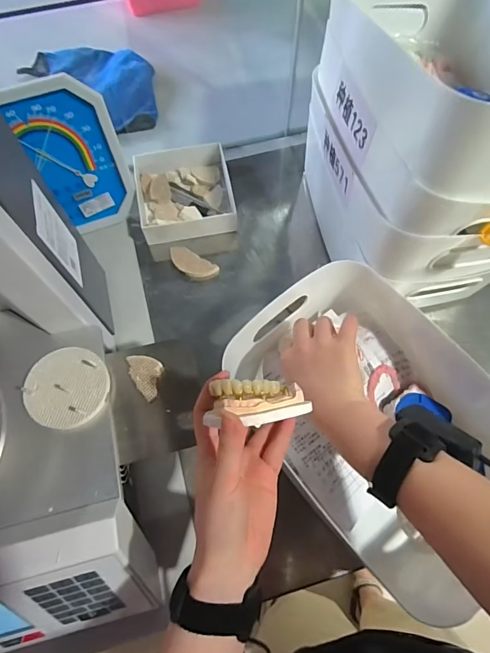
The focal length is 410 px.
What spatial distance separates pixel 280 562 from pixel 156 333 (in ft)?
1.823

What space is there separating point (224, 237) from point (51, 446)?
1.160ft

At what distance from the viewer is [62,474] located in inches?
15.13

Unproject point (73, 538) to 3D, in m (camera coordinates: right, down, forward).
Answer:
(-0.137, 0.169, 0.329)

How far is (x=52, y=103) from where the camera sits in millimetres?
496

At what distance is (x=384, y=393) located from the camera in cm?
48.4

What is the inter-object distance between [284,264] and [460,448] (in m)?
0.327

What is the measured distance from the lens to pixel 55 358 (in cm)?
40.6

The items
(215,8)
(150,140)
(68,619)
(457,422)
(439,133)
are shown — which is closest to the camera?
(439,133)

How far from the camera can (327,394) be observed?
0.364 m

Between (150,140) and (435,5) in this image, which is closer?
(435,5)

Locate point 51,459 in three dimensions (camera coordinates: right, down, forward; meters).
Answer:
(-0.181, 0.124, 0.386)

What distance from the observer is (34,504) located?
14.64 inches

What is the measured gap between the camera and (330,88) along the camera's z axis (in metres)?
0.459

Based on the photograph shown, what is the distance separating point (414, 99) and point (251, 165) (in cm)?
36.7

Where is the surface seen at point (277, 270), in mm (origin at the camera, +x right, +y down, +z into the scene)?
(45, -78, 573)

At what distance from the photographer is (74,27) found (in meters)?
0.779

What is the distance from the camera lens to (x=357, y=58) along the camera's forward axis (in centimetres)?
39.3

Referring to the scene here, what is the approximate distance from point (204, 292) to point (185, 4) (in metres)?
0.613

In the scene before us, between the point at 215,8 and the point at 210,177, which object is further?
the point at 215,8

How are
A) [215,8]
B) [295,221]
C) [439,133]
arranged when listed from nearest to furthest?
[439,133] → [295,221] → [215,8]

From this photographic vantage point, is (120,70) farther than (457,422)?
Yes

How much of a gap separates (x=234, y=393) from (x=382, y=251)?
0.742 ft
